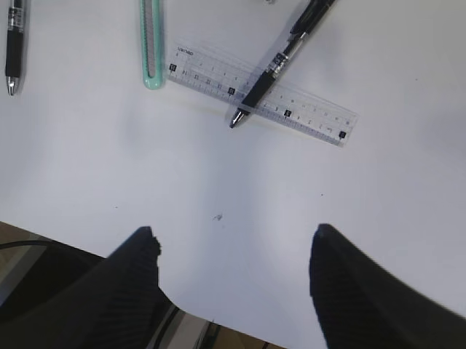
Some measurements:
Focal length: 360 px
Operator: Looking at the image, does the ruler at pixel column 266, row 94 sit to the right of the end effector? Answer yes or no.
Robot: yes
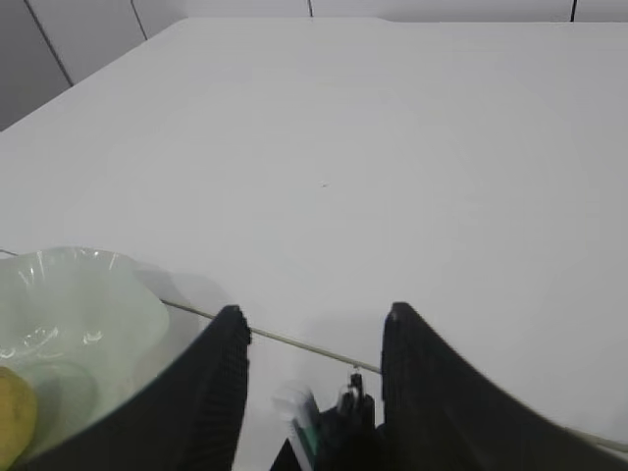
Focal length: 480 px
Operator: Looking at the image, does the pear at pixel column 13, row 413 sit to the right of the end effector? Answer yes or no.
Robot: no
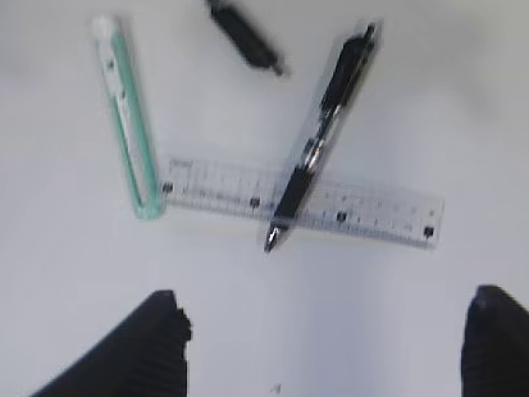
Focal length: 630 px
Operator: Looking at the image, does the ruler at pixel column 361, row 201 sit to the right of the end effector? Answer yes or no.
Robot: yes
